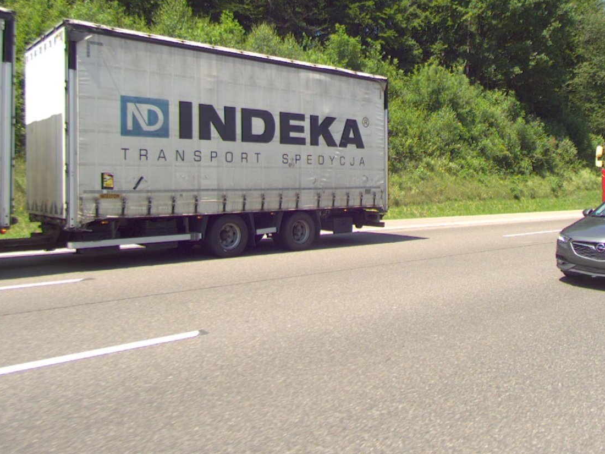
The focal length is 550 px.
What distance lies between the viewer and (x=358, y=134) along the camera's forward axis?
508 inches

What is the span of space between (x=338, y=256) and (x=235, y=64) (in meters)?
4.21

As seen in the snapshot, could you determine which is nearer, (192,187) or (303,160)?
(192,187)

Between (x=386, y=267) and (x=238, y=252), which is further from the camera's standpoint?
(x=238, y=252)

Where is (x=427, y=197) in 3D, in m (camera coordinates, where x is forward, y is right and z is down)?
(29.74, 6.88, -1.55)

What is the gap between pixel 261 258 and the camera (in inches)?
414

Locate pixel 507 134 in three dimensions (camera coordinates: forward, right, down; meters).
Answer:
(40.61, 15.58, -6.74)

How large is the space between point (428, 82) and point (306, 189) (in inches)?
1145

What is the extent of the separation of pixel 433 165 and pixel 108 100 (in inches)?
1040

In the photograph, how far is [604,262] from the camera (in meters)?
7.89

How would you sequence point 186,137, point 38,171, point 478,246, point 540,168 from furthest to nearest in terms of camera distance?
point 540,168, point 478,246, point 186,137, point 38,171

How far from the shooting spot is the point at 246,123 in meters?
10.9

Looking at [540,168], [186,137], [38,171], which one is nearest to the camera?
[38,171]

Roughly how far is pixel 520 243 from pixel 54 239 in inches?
414

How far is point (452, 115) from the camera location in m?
35.8

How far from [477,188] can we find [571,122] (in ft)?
67.5

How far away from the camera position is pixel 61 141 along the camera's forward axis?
10407 mm

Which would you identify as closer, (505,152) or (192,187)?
(192,187)

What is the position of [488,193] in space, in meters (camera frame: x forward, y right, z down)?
(33.31, 11.44, -1.94)

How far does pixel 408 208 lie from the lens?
27.8m

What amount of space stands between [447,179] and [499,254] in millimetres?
20941

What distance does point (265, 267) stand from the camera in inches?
374

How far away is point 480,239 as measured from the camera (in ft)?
47.8
